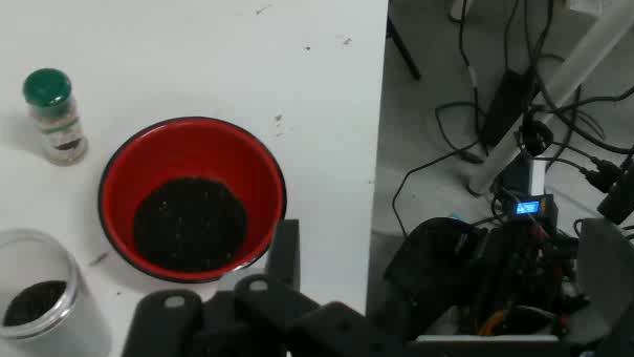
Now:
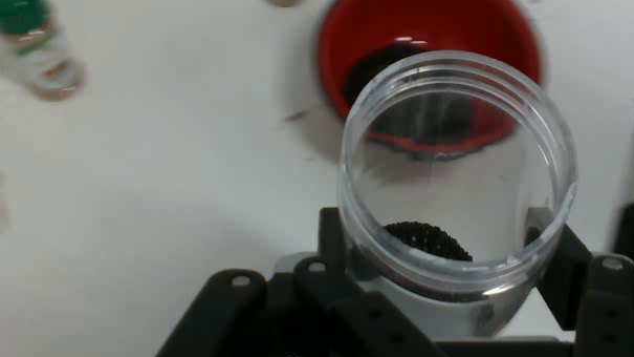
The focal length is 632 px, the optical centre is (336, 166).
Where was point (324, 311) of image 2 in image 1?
on the gripper
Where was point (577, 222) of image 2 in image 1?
[335, 290]
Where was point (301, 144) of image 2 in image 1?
[105, 283]
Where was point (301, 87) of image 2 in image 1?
[96, 233]
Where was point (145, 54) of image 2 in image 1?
out of view
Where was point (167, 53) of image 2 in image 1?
out of view
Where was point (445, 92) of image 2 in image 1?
hidden
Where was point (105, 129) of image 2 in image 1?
out of view
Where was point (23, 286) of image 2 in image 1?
out of view
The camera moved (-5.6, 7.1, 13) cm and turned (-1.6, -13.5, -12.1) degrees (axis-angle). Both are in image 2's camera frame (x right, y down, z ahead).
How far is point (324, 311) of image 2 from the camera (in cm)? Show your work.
Same point in image 1: it moves with the camera, so can't triangulate
Depth by eye ≈ 12.6 cm
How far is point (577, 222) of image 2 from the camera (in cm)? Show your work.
Same point in image 1: (335, 290)
Lens distortion: small
Corrected for the turn = (335, 290) rotated by (1.6, 13.5, 12.1) degrees = (460, 287)
Shift in x = 460 - 577 = -117 px
Pixels from centre = 460 - 336 = 124 px
Depth = (focal length · move right - pixels from centre · move ahead) / shift = (632 · (-5.6) - 124 · 13) / (-117) = (-3539.2 - 1612) / (-117) = -5151.2 / (-117) = 44.0 cm
